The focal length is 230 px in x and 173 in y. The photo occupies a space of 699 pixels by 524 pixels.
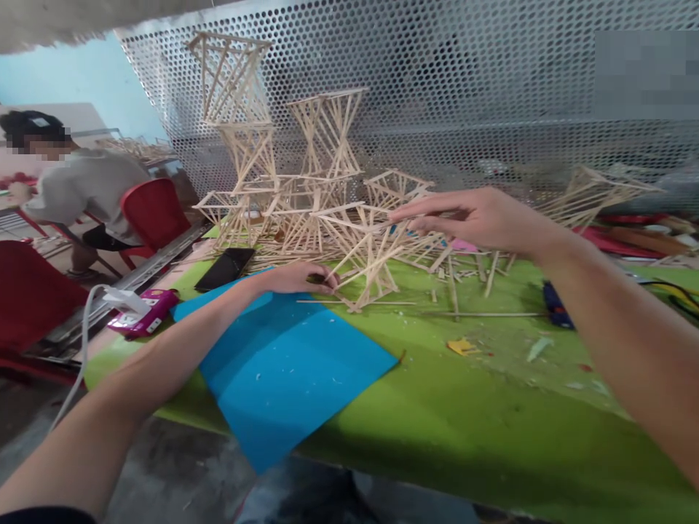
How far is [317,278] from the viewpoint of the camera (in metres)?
0.431

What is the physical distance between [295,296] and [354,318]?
112 mm

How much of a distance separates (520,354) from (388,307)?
0.169 metres

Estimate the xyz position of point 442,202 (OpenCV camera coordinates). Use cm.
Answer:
(9.2, -8.1, 26.9)

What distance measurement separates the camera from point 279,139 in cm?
51.2

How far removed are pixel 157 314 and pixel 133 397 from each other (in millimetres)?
157

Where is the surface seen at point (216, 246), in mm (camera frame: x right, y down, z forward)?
(-319, -50, 495)

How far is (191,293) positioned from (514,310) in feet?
1.772

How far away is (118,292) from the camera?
0.843 ft

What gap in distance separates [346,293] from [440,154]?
0.579m

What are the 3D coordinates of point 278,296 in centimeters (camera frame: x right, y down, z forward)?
(-12.7, 8.2, 39.1)

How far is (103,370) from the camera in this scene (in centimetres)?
24.3

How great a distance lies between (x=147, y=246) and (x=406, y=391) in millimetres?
1487

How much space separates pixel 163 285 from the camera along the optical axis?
38.8 centimetres

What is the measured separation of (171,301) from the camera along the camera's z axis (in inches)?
13.19

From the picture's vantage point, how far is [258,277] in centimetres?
33.5

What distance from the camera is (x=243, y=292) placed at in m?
0.315

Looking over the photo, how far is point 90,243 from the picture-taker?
1094mm
